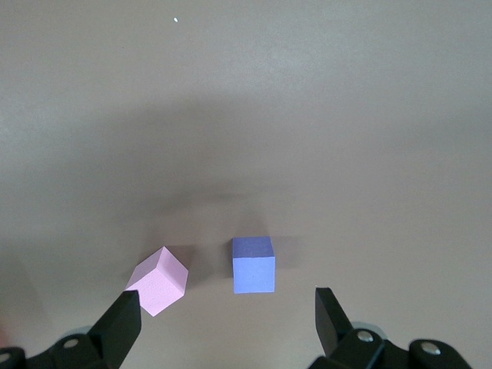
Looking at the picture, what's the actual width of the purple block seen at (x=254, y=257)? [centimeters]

5.9 cm

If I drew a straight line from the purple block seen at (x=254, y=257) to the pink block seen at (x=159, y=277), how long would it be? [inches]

5.3 in

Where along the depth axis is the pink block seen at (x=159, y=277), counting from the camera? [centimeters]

41.3 cm

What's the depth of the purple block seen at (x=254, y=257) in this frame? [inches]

16.5 in

